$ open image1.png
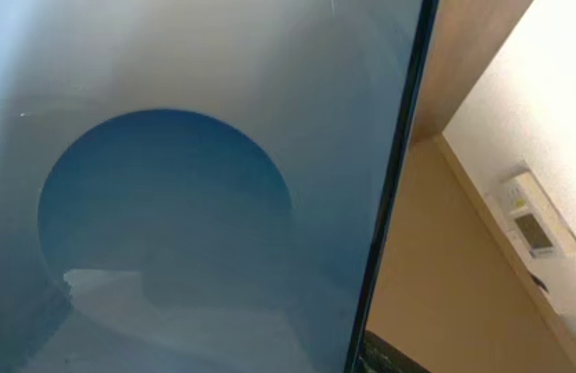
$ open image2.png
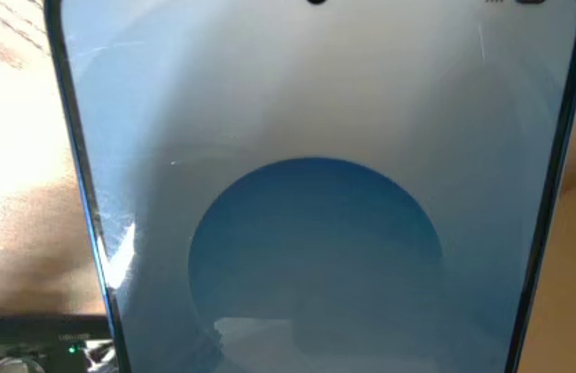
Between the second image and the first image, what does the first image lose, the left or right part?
Left

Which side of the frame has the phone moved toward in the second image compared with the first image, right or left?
Right

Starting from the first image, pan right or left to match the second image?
Left

